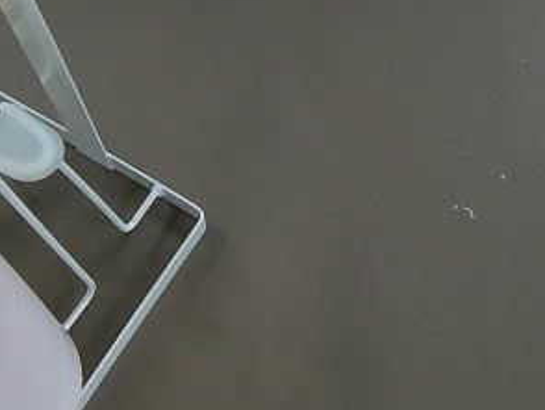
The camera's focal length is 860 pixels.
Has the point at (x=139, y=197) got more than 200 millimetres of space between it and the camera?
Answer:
Yes
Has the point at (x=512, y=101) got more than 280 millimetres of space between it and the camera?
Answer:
Yes
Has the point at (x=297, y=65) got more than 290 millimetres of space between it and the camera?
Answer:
Yes
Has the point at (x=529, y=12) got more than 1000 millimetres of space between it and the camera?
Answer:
No
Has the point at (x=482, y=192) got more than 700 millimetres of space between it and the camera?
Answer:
No
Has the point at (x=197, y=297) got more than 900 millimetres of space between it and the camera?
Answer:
No
